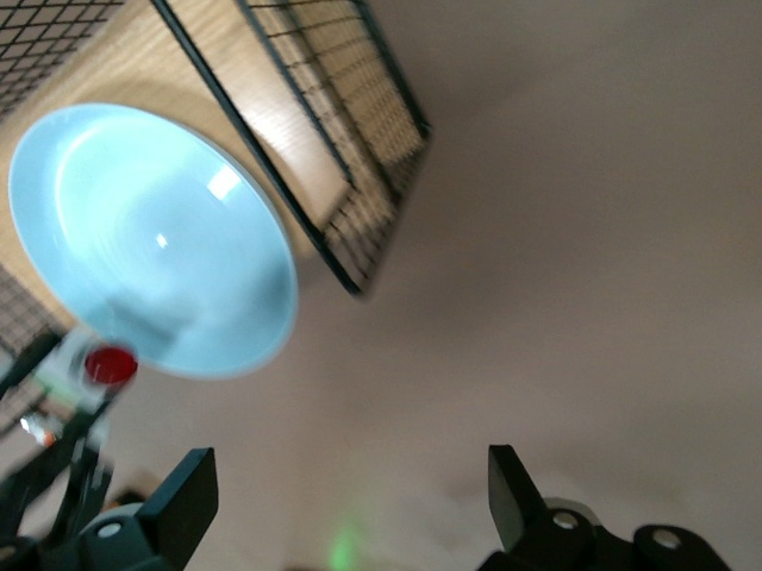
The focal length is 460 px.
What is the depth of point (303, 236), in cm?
28.0
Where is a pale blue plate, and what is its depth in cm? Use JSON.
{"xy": [160, 243], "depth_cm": 30.3}
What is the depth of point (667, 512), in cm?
58.0
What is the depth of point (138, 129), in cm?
26.0
